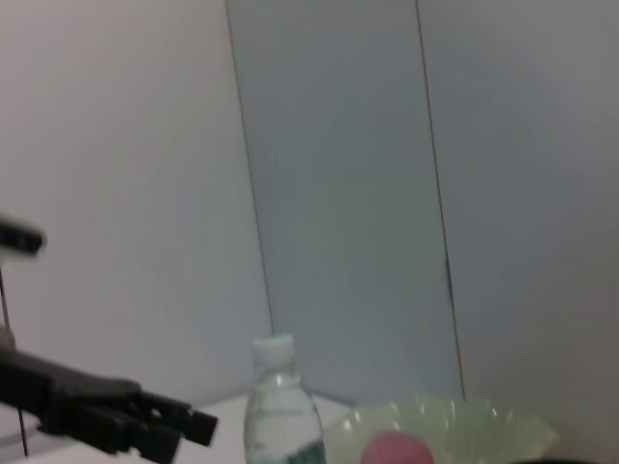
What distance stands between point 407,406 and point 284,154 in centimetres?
41.9

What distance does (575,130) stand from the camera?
19.82 inches

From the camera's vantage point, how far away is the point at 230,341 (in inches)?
36.95

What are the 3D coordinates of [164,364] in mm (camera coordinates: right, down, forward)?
(-226, 197, 882)

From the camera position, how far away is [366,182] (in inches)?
28.88

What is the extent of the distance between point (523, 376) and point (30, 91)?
2.321 feet

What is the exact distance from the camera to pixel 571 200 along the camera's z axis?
51.4 cm

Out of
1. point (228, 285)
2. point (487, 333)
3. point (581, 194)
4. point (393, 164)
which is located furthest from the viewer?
point (228, 285)

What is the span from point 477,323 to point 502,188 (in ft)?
0.478

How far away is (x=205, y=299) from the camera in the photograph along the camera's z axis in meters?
0.920

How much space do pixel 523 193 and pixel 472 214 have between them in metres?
0.065

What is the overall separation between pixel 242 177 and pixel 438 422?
0.515 meters

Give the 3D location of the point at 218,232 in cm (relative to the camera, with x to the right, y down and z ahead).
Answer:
(-15.6, -0.2, 93.5)

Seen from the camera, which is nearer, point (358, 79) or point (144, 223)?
point (358, 79)

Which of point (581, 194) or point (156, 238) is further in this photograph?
point (156, 238)

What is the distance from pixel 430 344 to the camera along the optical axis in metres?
0.677

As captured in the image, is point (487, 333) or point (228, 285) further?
point (228, 285)

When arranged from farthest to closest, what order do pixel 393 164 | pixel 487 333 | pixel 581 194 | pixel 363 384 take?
pixel 363 384
pixel 393 164
pixel 487 333
pixel 581 194

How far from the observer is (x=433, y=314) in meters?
0.666

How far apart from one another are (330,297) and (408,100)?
1.003 feet

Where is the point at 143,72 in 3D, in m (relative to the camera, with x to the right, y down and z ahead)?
(-0.257, -0.242, 0.881)

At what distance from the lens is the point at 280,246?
0.924 metres

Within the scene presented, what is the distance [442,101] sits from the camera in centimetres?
62.1
